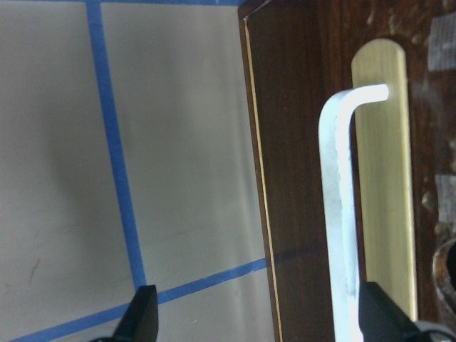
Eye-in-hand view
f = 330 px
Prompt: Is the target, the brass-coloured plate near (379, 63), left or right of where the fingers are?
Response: My answer: right.

